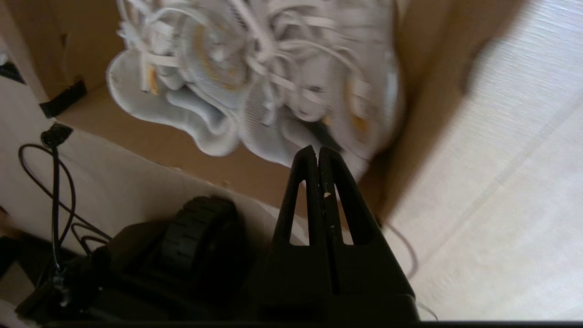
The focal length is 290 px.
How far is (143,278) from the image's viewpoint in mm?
373

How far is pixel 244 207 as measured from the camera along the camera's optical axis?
0.488m

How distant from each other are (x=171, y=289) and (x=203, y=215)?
109 millimetres

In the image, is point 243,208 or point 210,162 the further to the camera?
point 243,208

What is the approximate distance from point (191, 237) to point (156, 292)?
0.080 metres

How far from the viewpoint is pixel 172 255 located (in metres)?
0.399

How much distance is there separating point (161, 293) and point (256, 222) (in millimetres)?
184

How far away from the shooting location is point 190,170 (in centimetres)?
24.6

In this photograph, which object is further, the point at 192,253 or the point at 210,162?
the point at 192,253

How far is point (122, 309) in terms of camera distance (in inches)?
13.16

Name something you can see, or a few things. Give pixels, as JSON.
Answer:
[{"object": "shoes", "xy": [255, 77]}]

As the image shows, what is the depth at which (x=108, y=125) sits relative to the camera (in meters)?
0.268

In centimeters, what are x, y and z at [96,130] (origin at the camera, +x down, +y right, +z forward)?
(-3.1, -17.8, 26.4)

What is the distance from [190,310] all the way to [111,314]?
0.279ft

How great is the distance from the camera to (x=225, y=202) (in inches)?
18.66

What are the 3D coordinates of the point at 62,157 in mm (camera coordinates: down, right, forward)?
(-16, -462, 584)

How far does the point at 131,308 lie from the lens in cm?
33.6
